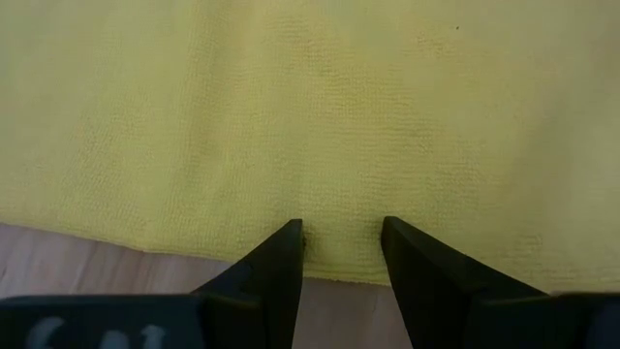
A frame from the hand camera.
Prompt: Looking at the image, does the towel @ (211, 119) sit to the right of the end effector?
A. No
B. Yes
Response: A.

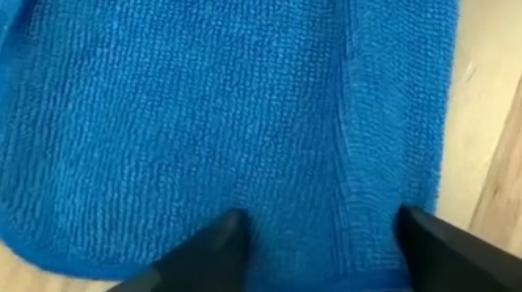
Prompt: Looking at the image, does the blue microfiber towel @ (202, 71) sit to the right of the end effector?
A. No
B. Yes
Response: A.

